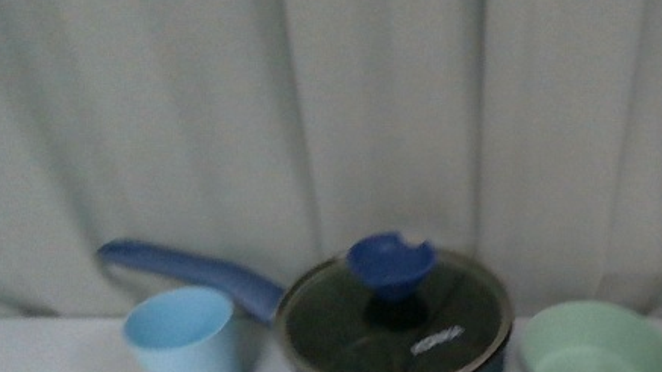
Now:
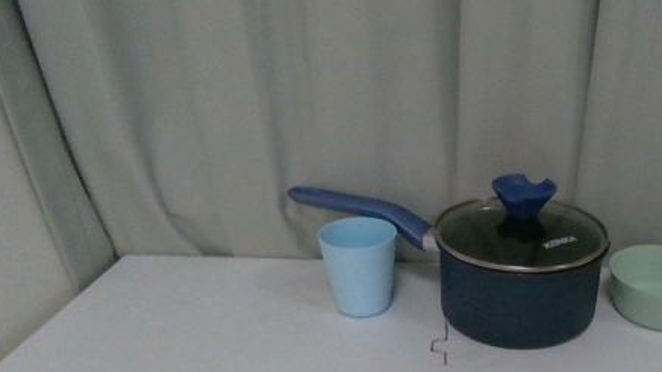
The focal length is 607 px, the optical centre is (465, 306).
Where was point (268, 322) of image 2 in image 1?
out of view
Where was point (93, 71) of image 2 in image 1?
out of view
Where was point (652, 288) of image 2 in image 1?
[581, 355]
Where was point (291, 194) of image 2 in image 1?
[104, 253]
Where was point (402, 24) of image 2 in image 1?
[202, 31]
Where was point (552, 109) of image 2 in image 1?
[434, 140]
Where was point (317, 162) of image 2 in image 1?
[130, 211]
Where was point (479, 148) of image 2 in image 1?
[342, 192]
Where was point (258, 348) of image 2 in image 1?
out of view
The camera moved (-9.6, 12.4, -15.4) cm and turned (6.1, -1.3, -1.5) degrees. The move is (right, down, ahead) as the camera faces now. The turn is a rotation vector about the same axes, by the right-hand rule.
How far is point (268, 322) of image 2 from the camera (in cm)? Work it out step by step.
In image 1: out of view, so can't triangulate
Depth: about 61.0 cm
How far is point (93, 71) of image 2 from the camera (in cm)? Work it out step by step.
In image 1: out of view, so can't triangulate
Depth: about 57.9 cm
